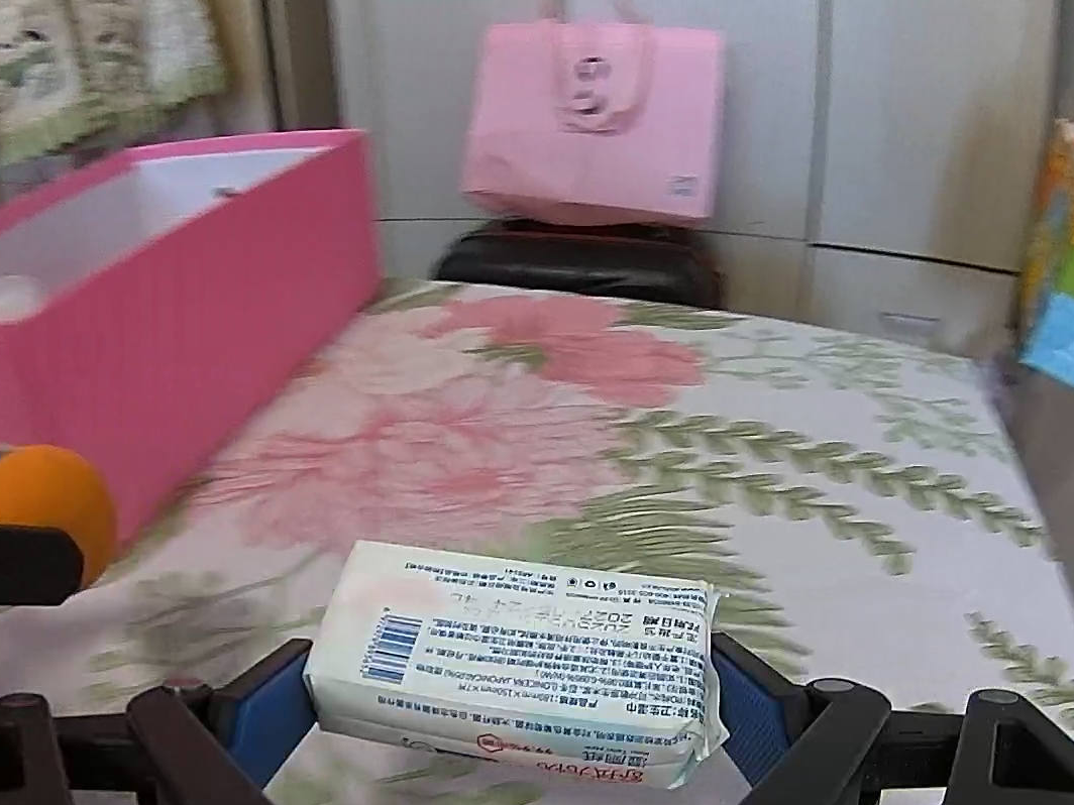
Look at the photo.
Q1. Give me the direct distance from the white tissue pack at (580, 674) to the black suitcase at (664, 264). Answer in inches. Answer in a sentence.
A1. Between the white tissue pack at (580, 674) and the black suitcase at (664, 264), the distance is 32.5 inches.

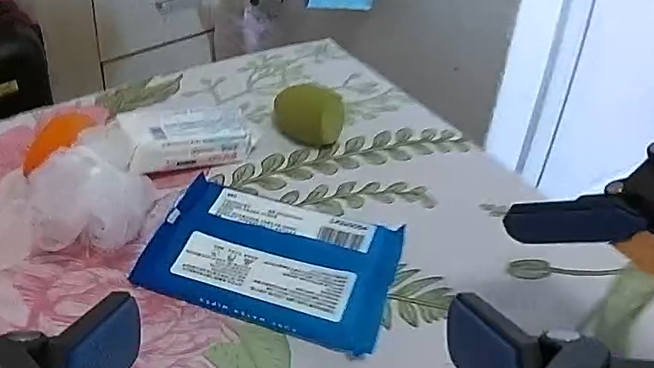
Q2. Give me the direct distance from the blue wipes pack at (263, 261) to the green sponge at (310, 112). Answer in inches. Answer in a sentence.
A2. Between the blue wipes pack at (263, 261) and the green sponge at (310, 112), the distance is 5.1 inches.

